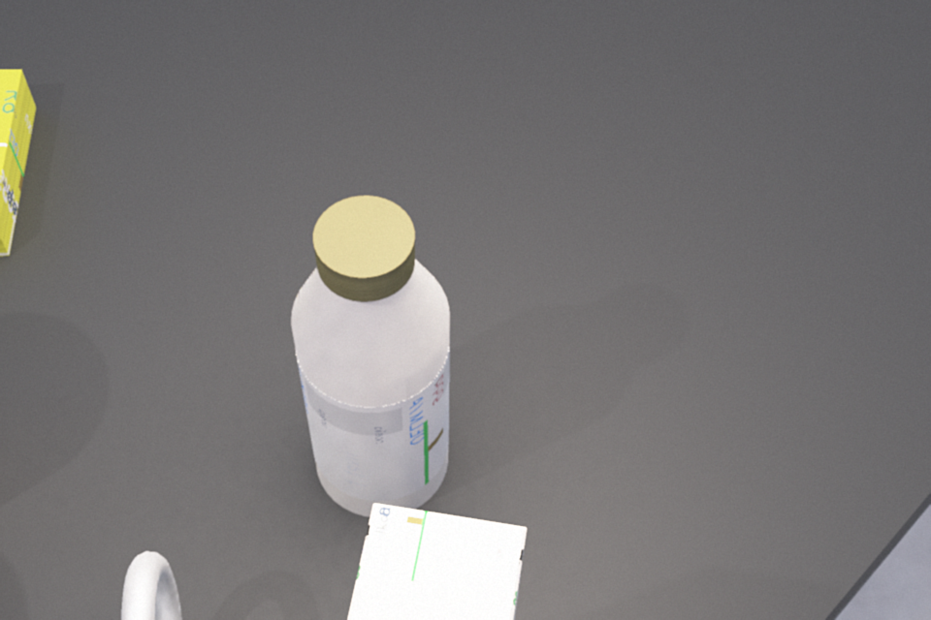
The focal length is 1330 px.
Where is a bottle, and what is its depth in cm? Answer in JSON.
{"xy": [373, 359], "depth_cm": 41.1}
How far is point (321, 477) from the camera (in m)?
0.500
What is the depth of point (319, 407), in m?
0.442
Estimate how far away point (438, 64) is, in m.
0.627
